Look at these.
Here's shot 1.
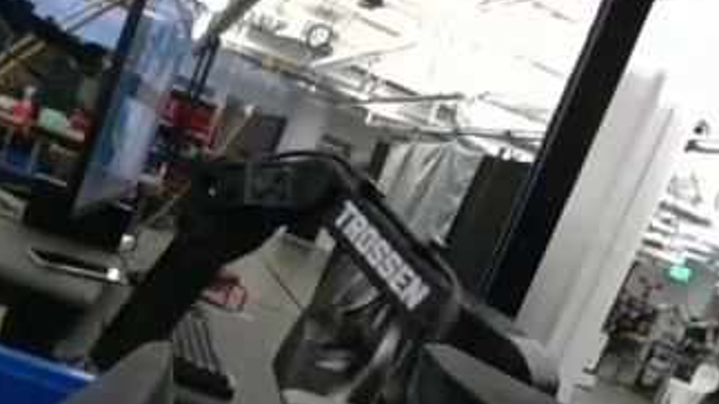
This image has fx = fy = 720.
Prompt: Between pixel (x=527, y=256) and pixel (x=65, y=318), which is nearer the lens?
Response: The closer one is pixel (x=527, y=256).

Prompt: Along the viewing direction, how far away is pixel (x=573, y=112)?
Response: Close to 0.65 m.

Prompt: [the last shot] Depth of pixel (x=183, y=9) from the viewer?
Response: The camera is 1.15 m from pixel (x=183, y=9).

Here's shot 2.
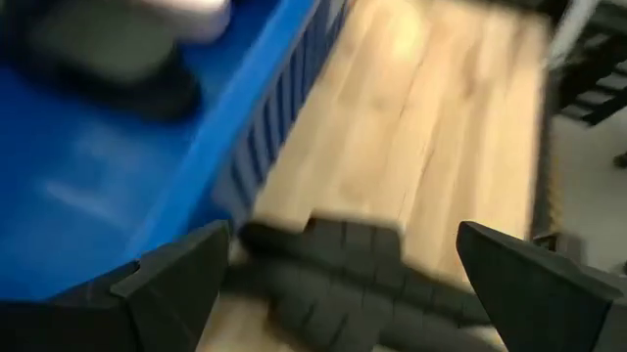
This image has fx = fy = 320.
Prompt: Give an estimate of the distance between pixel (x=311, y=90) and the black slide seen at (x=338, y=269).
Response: I get 0.27 m.

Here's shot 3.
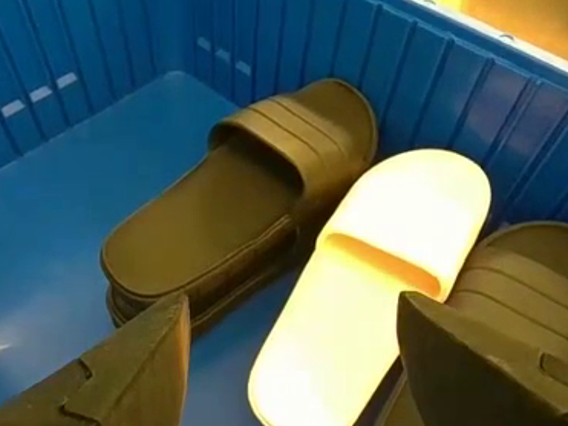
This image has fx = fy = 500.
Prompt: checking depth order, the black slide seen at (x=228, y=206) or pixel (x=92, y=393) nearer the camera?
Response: Pretty sure it's pixel (x=92, y=393).

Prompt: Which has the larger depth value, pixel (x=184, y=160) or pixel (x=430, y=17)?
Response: That would be pixel (x=184, y=160).

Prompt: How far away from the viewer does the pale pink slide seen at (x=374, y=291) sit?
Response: Its depth is about 0.35 m.

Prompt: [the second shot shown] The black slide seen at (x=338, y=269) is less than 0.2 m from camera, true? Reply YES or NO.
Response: NO.

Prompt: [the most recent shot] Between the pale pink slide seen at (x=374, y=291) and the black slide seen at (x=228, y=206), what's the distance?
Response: I'd say 0.13 m.

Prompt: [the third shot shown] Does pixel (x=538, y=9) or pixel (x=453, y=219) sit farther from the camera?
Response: Pixel (x=538, y=9) is the farther one.

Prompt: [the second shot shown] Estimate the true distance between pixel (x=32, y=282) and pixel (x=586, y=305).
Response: Looks like 0.43 m.

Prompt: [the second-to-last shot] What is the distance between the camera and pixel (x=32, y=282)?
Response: Somewhere near 0.32 m.

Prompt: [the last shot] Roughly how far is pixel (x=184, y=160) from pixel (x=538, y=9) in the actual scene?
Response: Around 2.51 m, point to point.

